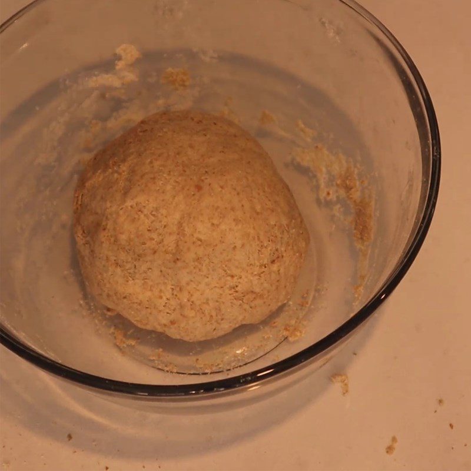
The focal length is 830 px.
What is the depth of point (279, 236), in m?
0.46
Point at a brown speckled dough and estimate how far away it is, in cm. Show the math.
Pixel: (188, 226)
Opposite edges: (93, 159), (287, 298)
Span in the image = sqrt((287 - 93)^2 + (298 - 159)^2) = 239 px
Real span: about 13.0 cm
Depth = focal length * real span / span in the image = 830 * 13.0 / 239 = 45.1 cm
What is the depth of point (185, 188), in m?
0.45
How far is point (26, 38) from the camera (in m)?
0.48
